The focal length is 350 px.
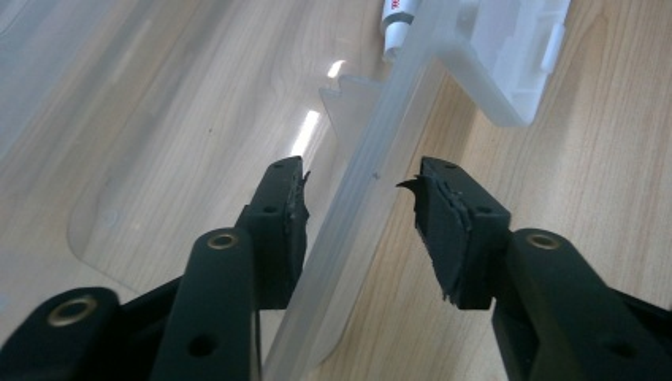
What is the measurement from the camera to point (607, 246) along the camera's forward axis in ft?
0.484

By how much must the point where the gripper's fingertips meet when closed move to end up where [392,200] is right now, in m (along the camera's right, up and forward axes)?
(0.018, -0.003, 0.059)

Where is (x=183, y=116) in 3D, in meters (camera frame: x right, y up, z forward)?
(-0.093, 0.045, 0.209)

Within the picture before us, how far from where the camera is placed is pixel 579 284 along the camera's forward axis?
0.061m

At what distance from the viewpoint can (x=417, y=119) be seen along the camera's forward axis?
0.182m

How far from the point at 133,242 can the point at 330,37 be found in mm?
164

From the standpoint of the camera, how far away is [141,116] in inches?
8.45

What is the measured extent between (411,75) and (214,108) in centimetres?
15.6

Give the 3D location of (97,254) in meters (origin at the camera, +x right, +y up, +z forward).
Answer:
(-0.134, -0.036, 0.191)

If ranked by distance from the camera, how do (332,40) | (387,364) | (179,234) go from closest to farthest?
(387,364)
(179,234)
(332,40)

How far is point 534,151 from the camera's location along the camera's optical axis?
16.5cm

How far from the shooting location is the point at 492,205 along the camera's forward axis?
0.079m

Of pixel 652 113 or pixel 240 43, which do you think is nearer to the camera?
pixel 652 113

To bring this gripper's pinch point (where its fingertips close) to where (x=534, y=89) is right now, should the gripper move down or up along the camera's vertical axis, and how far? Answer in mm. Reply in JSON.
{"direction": "up", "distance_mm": 37}

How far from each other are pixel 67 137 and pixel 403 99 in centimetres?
23.7

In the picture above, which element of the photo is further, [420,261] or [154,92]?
[154,92]

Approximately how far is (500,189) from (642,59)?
0.099 meters

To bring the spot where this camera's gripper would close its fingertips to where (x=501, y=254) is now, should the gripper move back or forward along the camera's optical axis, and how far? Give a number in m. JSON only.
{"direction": "back", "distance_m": 0.034}

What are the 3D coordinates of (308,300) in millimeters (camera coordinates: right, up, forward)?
(-6, -25, 79)

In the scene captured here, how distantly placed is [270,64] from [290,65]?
0.014 metres

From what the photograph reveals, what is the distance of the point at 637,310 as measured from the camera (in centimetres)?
6.1

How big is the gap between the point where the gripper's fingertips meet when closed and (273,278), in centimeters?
4.4

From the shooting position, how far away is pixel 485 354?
143 mm

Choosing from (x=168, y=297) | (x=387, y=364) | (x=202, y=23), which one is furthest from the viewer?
(x=202, y=23)

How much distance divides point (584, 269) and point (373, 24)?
0.605ft

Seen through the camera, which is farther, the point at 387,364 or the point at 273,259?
the point at 387,364

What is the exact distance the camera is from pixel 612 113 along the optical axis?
164 mm
